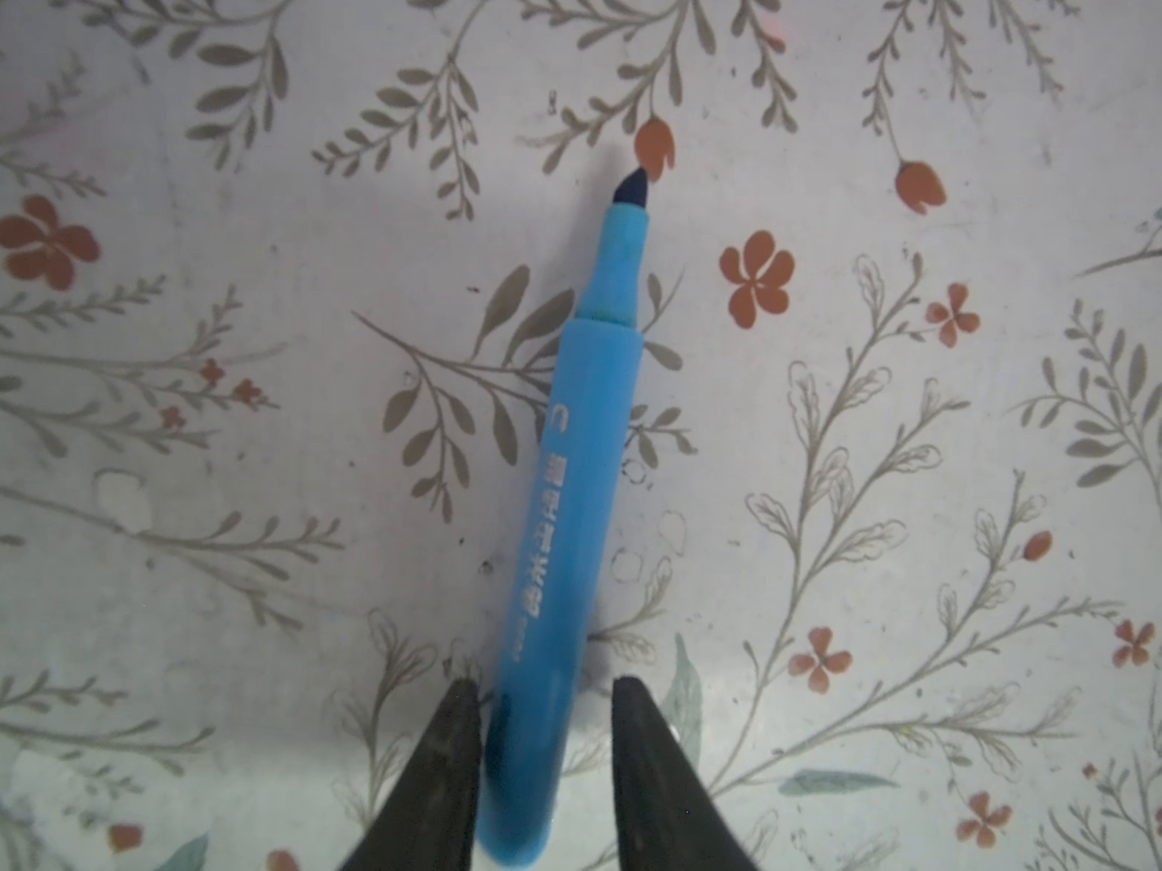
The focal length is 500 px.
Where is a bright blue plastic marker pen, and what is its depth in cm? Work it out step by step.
Position in the image: (600, 345)
Edges: (531, 508), (608, 523)
Size in pixels = sqrt((608 - 531)^2 + (523 - 508)^2) = 78 px
Actual size: about 1.4 cm
Distance = focal length * actual size / size in pixels = 500 * 1.4 / 78 = 9.0 cm
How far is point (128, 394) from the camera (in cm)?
8.8
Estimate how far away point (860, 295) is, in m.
0.10
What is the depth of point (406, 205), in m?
0.09
